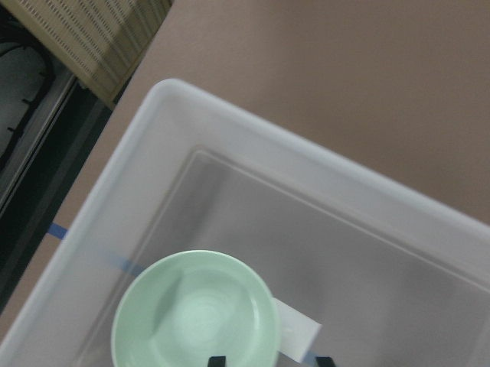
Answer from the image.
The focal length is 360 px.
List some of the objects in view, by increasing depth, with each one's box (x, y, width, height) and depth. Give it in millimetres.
1. white paper piece: [275, 299, 47, 64]; 295 mm
2. clear plastic bin: [0, 80, 490, 287]; 298 mm
3. light green bowl: [111, 251, 169, 116]; 301 mm

